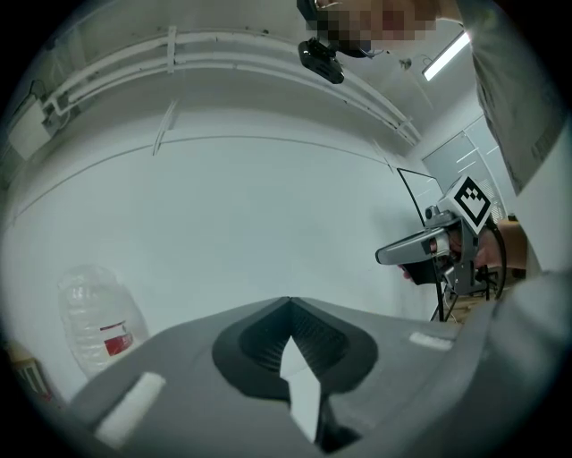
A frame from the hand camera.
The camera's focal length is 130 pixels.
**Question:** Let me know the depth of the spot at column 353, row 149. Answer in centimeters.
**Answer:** 121.6

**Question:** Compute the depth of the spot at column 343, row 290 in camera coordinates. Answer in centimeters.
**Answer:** 67.1

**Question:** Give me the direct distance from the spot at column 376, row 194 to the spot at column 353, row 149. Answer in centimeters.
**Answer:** 55.5

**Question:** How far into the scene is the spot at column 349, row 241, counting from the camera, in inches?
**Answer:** 30.9

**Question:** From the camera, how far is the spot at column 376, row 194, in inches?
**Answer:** 42.3

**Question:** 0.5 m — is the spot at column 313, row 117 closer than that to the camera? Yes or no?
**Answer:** No.

